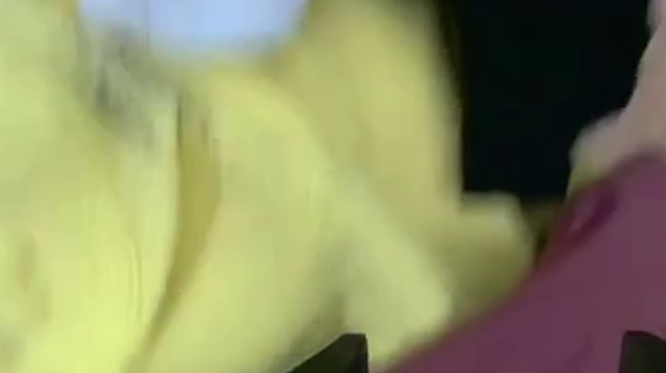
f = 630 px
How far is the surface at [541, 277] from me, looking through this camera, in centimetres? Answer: 16.2
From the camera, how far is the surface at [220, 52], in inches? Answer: 5.9
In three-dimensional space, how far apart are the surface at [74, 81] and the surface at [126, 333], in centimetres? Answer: 5.9
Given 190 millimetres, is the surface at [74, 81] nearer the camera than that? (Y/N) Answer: Y
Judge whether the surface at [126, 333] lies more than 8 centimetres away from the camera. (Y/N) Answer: Y
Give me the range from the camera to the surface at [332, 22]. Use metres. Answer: 0.155
